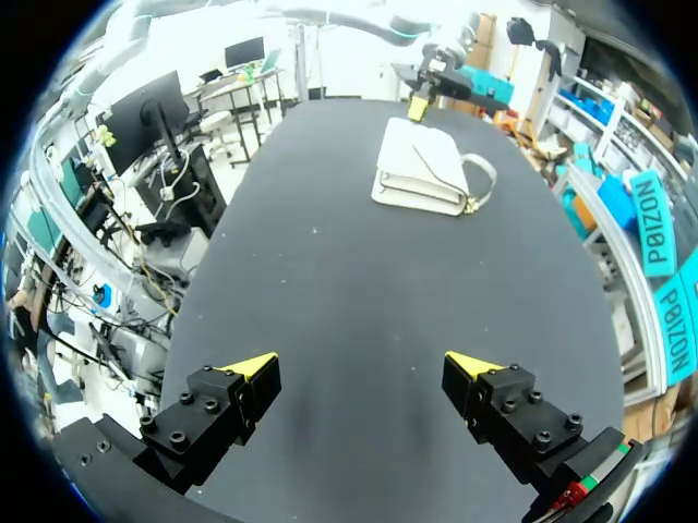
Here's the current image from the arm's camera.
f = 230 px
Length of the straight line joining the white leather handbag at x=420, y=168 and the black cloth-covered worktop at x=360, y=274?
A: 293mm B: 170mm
B
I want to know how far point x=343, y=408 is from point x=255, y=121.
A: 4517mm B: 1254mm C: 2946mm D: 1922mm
D
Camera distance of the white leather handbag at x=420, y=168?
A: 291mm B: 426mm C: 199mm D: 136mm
A
